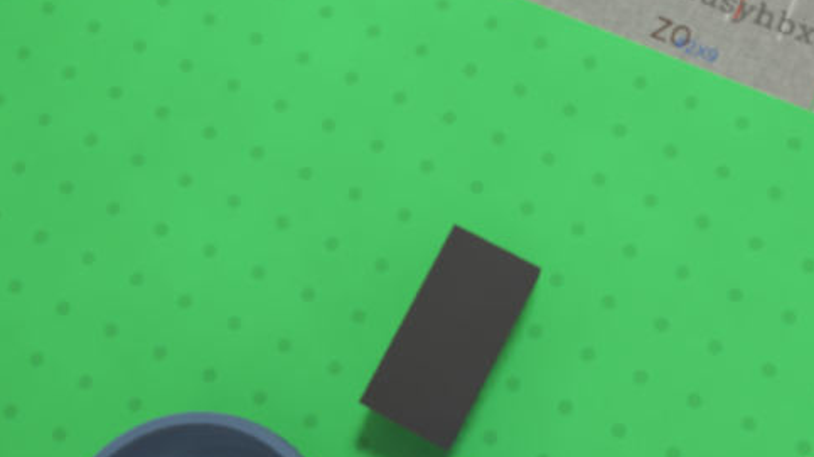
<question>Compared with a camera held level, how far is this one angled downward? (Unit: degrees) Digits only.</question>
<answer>77</answer>
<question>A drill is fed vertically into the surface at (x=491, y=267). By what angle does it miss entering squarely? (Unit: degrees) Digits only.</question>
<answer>0</answer>
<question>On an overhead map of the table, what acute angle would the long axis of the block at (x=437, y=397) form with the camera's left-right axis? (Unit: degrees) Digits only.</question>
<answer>61</answer>
